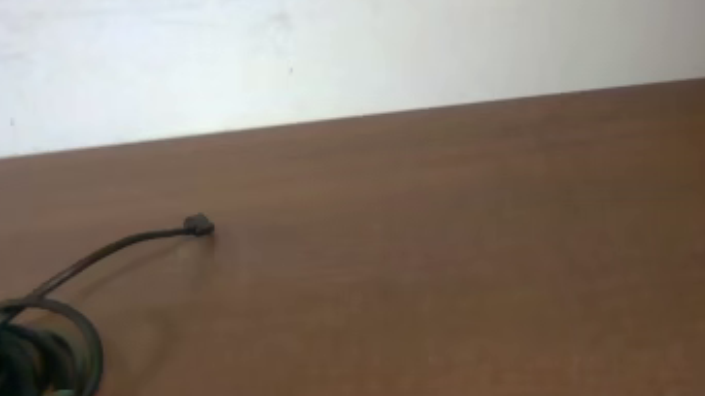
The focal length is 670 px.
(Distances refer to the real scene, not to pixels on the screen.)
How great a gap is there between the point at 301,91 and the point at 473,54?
160 mm

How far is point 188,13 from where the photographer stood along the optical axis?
59.2 cm

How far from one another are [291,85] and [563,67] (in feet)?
0.820

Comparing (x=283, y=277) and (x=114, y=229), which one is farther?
(x=114, y=229)

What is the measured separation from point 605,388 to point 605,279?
85 mm

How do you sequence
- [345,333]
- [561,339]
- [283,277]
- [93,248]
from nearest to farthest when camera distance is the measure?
[561,339] → [345,333] → [283,277] → [93,248]

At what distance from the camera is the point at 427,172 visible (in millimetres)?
519

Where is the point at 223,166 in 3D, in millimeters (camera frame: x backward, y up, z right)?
(-584, 27, -107)

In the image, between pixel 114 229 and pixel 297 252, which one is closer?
pixel 297 252

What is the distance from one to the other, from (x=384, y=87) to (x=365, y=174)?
12.1 centimetres

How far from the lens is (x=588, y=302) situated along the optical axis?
0.362 m

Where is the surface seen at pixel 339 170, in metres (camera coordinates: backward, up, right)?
(-0.545, 0.023, -0.009)

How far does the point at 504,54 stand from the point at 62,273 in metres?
0.396

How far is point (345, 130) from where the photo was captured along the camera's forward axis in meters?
0.608

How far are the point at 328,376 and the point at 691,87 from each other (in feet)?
1.444

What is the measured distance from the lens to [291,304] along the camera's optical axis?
1.326ft

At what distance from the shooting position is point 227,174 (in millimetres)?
567

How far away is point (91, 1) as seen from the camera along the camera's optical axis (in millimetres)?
590

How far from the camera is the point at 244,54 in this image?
1.993 ft

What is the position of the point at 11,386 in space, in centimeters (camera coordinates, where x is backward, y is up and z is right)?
(-34.5, -9.2, -16.5)

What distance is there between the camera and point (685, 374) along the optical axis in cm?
30.5

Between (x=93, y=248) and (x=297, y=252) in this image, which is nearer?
(x=297, y=252)

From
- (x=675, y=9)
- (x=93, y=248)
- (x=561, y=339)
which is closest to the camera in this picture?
(x=561, y=339)
